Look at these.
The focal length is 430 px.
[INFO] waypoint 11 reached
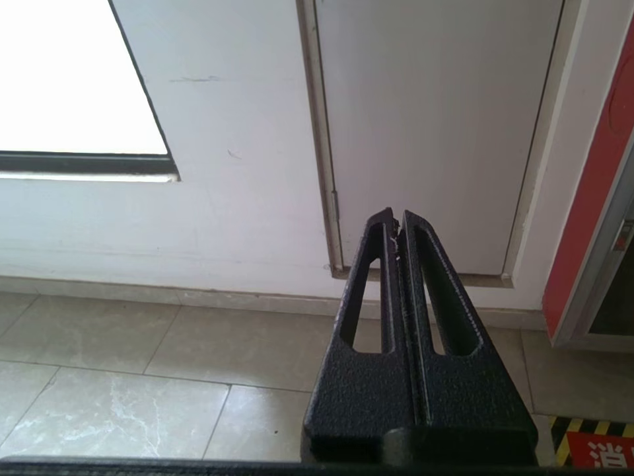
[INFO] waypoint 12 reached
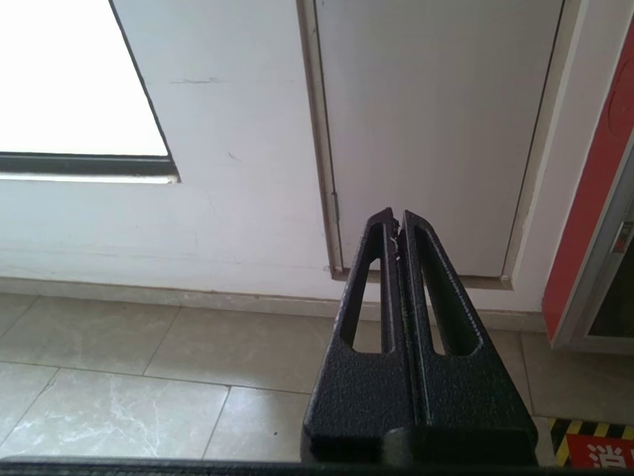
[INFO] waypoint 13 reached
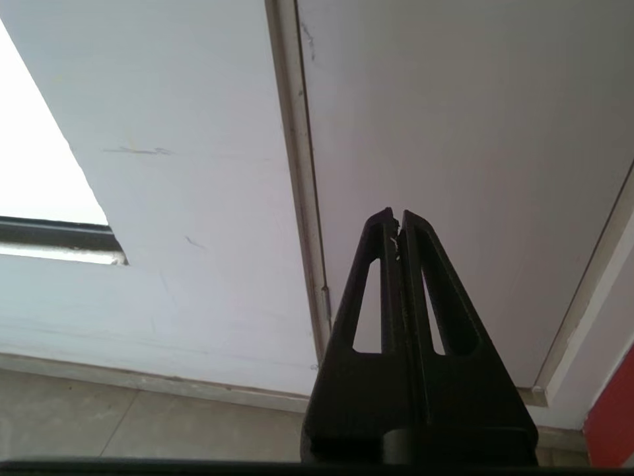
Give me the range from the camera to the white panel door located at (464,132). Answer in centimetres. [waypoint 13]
64
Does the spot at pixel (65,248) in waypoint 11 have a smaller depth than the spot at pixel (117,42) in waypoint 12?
no
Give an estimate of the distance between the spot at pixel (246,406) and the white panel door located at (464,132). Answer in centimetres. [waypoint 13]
101
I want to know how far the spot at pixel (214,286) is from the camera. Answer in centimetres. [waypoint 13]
98
